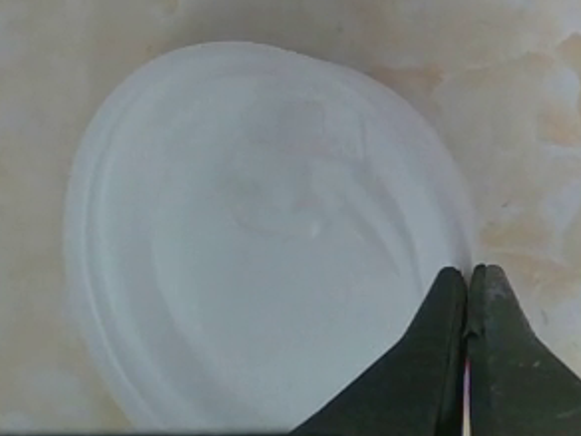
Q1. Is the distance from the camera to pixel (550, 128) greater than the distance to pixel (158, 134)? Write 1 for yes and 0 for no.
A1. 1

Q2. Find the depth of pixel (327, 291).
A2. 18.5 cm

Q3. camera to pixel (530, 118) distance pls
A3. 22.1 cm

